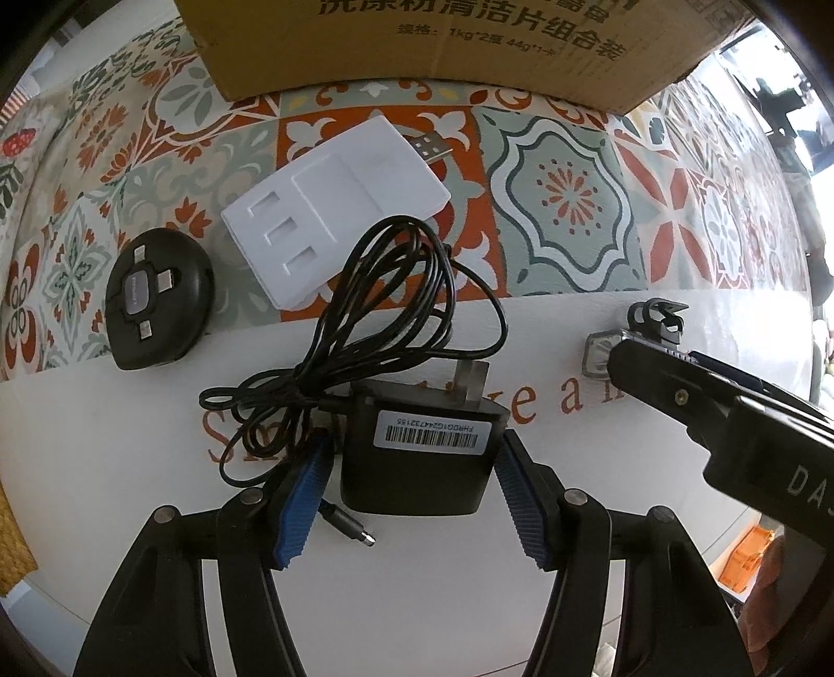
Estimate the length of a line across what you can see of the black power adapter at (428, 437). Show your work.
True span: about 5.0 cm
Endpoints: (344, 434), (500, 440)
Span in pixels = sqrt((500 - 344)^2 + (440 - 434)^2) = 156 px
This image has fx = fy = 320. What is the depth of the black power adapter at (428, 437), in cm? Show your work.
Depth = focal length * true span / span in pixels = 320 * 5.0 / 156 = 10.3 cm
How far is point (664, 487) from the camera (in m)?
0.15
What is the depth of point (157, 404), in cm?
11.0
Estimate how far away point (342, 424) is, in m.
0.12
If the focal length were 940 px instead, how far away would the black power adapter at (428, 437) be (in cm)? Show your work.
Depth = focal length * true span / span in pixels = 940 * 5.0 / 156 = 30.1 cm
